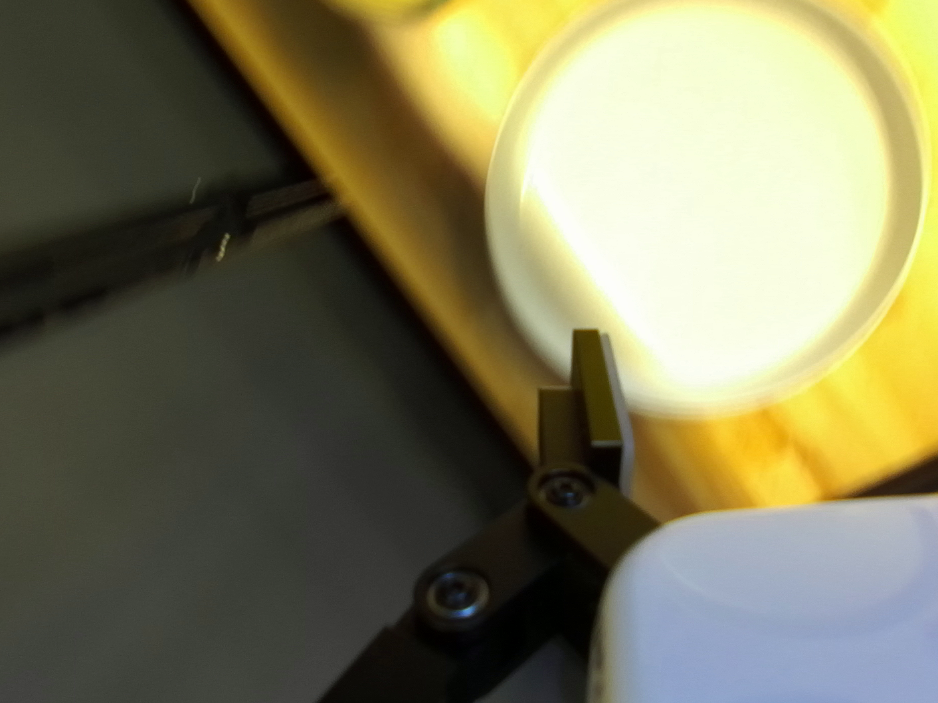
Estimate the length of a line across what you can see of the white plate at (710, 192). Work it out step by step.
True span ≈ 25.2 cm
Edges: (485, 201), (926, 201)
Apparent span = 926 − 485 = 441 px
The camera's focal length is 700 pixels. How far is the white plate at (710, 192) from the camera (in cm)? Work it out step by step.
Depth = focal length × true span ÷ apparent span = 700 × 25.2 ÷ 441 = 40.0 cm
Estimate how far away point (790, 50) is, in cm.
39.1
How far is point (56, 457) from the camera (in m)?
0.398
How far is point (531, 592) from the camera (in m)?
0.096
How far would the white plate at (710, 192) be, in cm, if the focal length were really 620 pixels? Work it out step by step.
Depth = focal length × true span ÷ apparent span = 620 × 25.2 ÷ 441 = 35.4 cm
